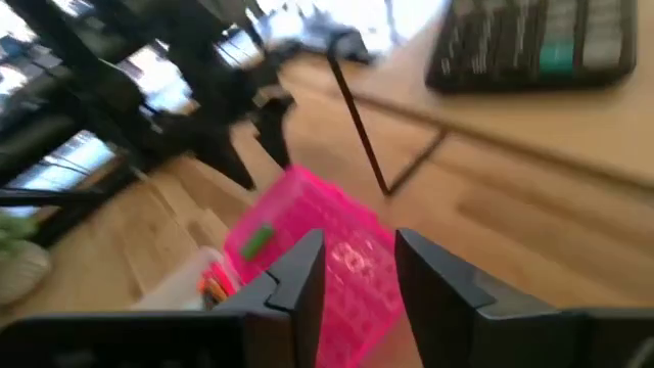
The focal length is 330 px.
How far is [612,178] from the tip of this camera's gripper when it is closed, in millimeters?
136

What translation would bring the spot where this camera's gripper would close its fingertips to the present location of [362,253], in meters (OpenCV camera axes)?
(0.020, 0.052, 0.237)

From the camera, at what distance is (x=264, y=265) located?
1.254 ft

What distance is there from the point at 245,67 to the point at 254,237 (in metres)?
0.207

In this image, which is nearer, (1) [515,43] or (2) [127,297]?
(1) [515,43]

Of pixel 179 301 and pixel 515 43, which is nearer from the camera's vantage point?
pixel 515 43

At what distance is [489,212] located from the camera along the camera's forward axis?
33.1 cm

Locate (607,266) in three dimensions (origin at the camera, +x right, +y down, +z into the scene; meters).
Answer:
(0.220, 0.065, 0.264)

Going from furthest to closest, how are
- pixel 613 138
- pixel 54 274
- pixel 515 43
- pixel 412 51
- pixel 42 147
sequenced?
pixel 42 147
pixel 54 274
pixel 412 51
pixel 515 43
pixel 613 138

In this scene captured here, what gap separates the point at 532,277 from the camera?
0.278 meters

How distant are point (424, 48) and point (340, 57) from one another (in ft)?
1.331

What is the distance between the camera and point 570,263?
27.4 centimetres

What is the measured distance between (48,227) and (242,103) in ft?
1.552

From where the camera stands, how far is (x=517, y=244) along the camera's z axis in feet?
0.985

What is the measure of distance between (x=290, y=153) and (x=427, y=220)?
24.8cm

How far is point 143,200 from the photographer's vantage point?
575 millimetres

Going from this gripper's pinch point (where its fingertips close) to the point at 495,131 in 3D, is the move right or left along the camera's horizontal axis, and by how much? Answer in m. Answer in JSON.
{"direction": "right", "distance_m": 0.088}

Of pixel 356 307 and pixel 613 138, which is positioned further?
pixel 356 307

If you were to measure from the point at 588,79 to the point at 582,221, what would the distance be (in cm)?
16.1

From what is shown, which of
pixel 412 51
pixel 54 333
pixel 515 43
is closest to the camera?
pixel 54 333

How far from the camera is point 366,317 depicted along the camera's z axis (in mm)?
301

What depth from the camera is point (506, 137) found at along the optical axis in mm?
196

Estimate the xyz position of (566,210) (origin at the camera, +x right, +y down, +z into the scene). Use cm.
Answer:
(21.6, 2.3, 30.5)

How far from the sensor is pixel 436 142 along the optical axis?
0.420 metres

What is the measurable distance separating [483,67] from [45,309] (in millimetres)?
631

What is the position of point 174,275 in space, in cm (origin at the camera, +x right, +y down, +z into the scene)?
(-18.1, 10.3, 37.5)

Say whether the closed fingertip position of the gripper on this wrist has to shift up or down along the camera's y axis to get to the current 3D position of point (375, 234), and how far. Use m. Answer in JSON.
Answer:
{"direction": "down", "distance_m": 0.034}
